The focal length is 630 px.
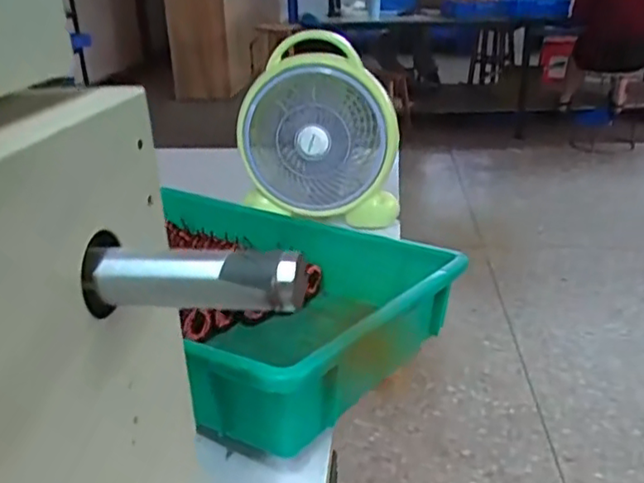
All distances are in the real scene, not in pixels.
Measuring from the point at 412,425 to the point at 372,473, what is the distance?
177mm

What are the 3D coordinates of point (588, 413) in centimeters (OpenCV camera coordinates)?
(66.4, 43.1, 156.4)

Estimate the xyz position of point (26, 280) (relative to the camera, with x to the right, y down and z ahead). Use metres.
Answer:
(-0.100, 0.013, 0.213)

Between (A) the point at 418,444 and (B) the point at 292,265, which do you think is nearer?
(B) the point at 292,265

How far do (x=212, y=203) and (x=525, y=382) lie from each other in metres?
1.211

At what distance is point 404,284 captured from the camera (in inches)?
25.23

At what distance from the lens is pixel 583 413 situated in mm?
1568

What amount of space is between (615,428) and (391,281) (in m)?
1.159

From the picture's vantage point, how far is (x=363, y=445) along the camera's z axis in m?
1.487

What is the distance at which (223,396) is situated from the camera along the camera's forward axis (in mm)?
428

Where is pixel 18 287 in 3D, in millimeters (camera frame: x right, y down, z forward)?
(-103, 16, 212)

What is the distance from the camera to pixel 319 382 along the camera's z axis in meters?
0.424

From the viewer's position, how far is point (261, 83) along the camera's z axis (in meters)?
0.833

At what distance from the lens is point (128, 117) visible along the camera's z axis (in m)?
0.242

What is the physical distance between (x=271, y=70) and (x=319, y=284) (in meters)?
0.308

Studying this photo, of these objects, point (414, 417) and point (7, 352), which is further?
point (414, 417)

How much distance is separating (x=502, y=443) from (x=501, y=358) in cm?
32.1

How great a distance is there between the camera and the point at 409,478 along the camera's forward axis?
1406 mm

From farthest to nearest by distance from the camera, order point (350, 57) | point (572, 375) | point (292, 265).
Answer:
point (572, 375)
point (350, 57)
point (292, 265)

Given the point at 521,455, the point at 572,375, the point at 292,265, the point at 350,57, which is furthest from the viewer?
the point at 572,375

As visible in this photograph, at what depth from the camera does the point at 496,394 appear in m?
1.639

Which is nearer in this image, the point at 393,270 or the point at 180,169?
the point at 393,270

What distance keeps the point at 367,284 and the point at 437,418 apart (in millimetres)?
1013
